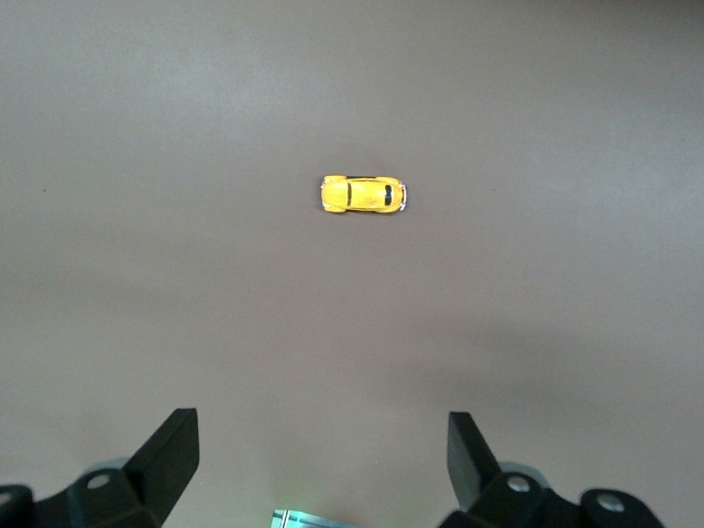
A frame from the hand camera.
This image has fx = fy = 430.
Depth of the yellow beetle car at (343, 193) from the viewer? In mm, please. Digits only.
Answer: 540
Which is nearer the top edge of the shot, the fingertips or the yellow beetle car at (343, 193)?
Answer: the yellow beetle car at (343, 193)
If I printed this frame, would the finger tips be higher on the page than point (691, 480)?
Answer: yes
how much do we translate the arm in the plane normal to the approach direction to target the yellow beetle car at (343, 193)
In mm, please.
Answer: right 1, up 107
